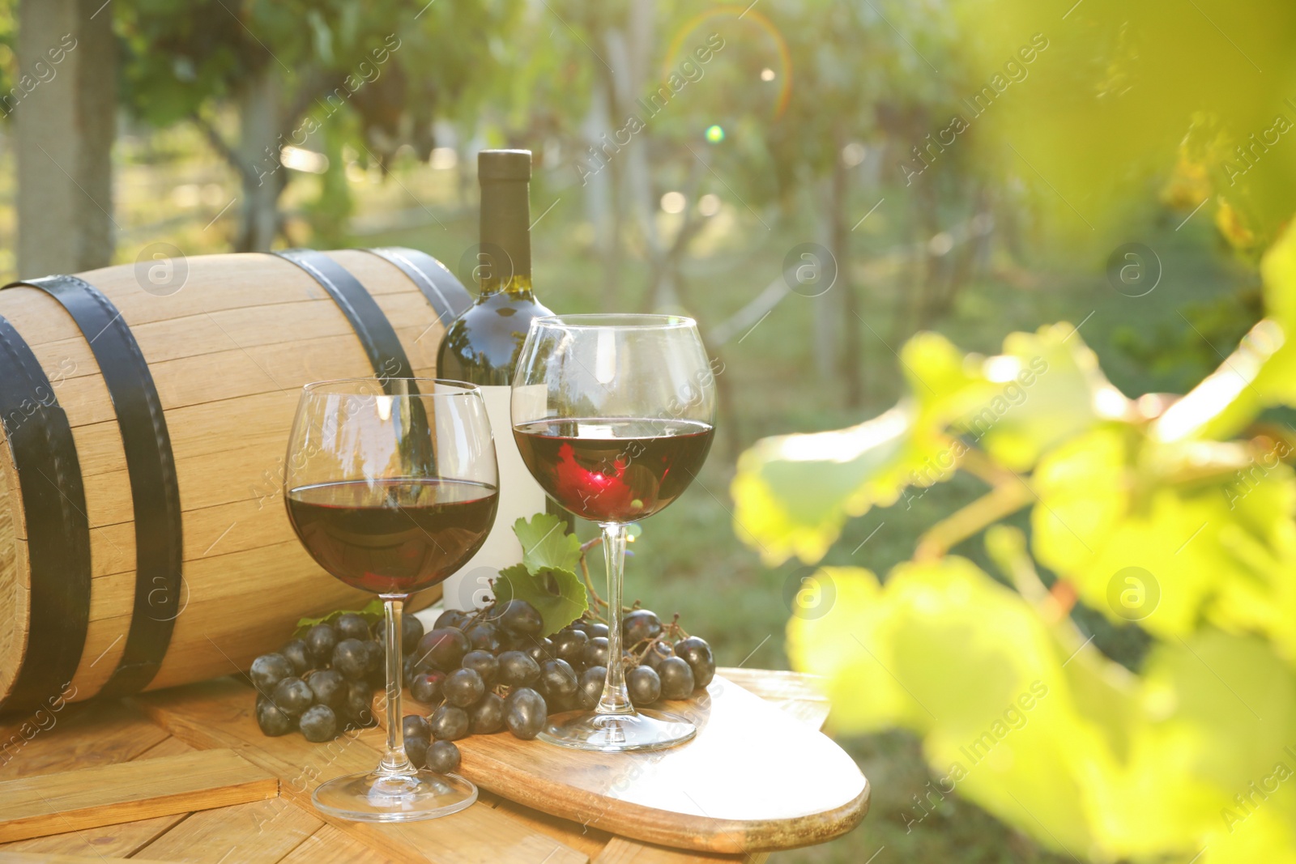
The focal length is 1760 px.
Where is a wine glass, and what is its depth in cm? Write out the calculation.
Position in the image: (393, 538)
Opposite edges: (389, 378), (393, 822)
Apparent size = sqrt((393 - 389)^2 + (822 - 378)^2) = 444 px
Physical size ≈ 22.0 cm
Depth = focal length * physical size / apparent size = 1760 * 22.0 / 444 = 87.2 cm
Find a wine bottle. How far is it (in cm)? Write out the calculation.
Position in the image: (496, 356)
Opposite edges: (479, 605), (503, 151)
Apparent size = sqrt((503 - 479)^2 + (605 - 151)^2) = 455 px
Physical size ≈ 27.5 cm
Depth = focal length * physical size / apparent size = 1760 * 27.5 / 455 = 106.4 cm
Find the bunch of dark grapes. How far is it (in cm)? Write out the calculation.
Position in the image: (472, 674)
Opposite edges: (258, 693), (713, 658)
Apparent size = sqrt((713 - 258)^2 + (693 - 658)^2) = 456 px
Physical size ≈ 25.2 cm
Depth = focal length * physical size / apparent size = 1760 * 25.2 / 456 = 97.3 cm
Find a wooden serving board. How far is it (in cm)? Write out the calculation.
Position in the image: (691, 777)
Opposite edges: (384, 719), (866, 785)
Apparent size = sqrt((866 - 384)^2 + (785 - 719)^2) = 486 px
Physical size ≈ 24.1 cm
Depth = focal length * physical size / apparent size = 1760 * 24.1 / 486 = 87.3 cm
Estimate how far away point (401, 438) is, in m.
0.874
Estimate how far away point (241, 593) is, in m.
1.029
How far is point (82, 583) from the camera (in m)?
0.976
